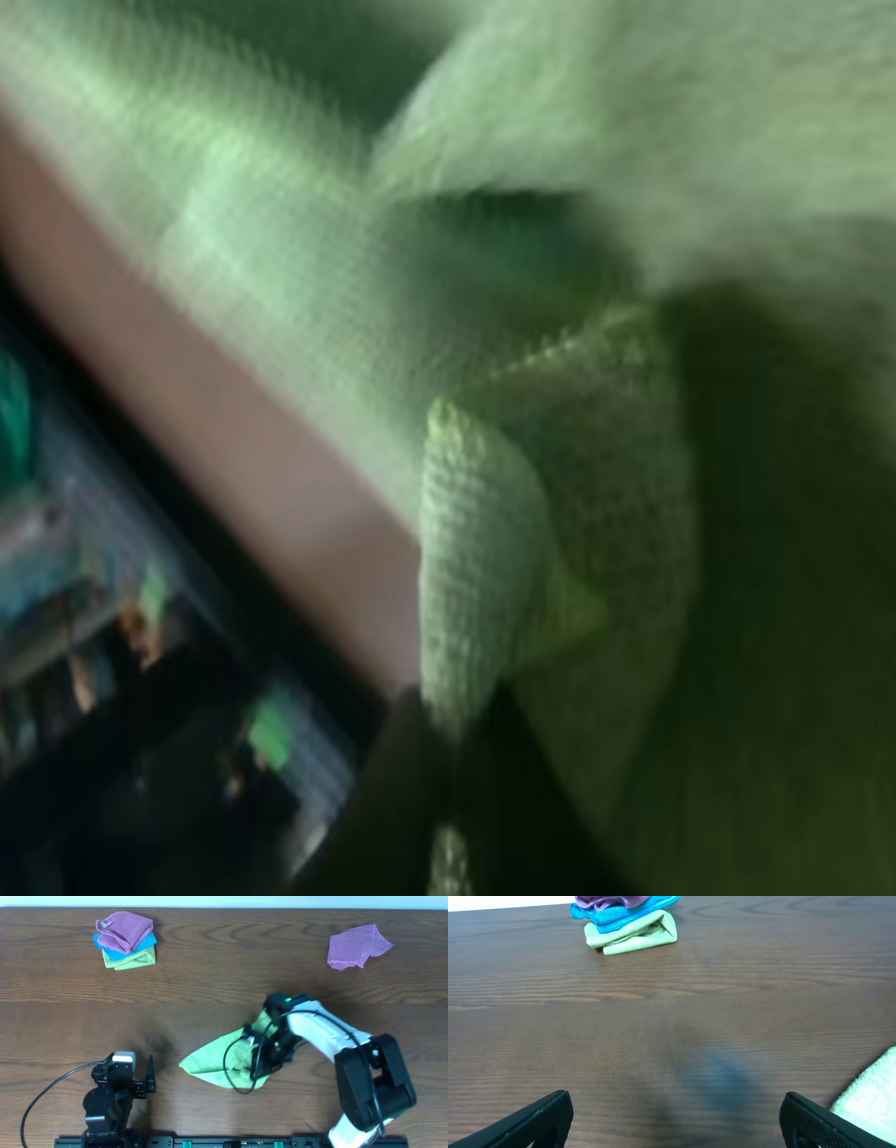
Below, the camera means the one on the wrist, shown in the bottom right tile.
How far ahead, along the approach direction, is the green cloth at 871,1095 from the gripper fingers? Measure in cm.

Something like 8.6 centimeters.

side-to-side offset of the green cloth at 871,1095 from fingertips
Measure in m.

0.183 meters right or so.

